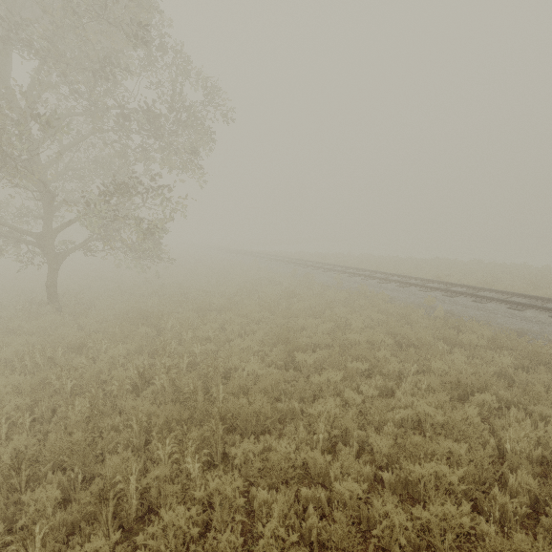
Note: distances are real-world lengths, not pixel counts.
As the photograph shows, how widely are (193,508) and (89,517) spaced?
1586mm

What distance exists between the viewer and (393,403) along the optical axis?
19.4 feet

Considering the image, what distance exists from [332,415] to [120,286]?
14337 mm

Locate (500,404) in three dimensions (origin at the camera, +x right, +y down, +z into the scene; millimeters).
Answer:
(4650, 2659, 6135)

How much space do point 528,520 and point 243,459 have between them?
150 inches

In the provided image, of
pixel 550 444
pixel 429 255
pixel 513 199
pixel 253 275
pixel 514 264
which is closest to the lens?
pixel 550 444

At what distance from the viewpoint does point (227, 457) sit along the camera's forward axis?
4.99 m

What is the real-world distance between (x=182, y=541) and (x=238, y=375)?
359 cm

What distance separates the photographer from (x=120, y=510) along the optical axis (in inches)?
156

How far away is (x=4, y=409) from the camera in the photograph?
18.3 ft

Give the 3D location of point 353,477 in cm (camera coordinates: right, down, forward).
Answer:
(108, 280, 415)

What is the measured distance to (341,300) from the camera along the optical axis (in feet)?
45.4

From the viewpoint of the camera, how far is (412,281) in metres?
16.2

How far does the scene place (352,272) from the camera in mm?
18219

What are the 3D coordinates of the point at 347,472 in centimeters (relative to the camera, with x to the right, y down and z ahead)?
(102, 281, 428)

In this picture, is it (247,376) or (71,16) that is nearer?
(247,376)

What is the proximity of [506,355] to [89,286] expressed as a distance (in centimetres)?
2061

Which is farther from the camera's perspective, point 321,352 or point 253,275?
point 253,275

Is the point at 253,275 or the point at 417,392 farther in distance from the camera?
the point at 253,275

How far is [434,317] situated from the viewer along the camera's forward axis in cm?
1128

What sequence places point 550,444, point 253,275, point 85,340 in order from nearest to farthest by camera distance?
point 550,444, point 85,340, point 253,275

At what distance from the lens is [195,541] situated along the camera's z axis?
3.67 m
